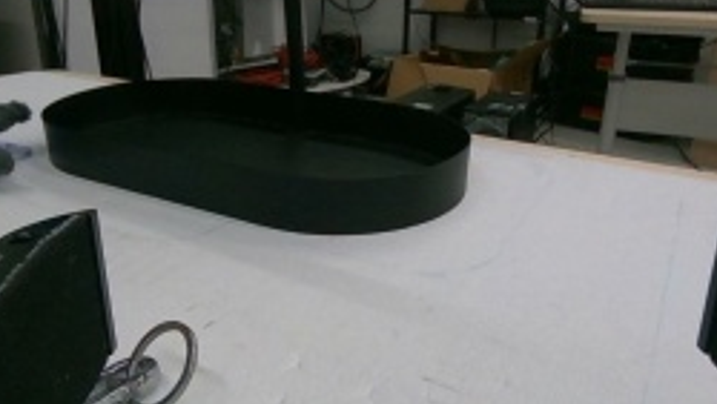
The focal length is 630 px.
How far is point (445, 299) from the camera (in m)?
0.255
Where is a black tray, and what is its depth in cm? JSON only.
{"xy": [141, 127], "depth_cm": 47.7}
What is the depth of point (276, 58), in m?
3.355
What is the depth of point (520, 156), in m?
0.424
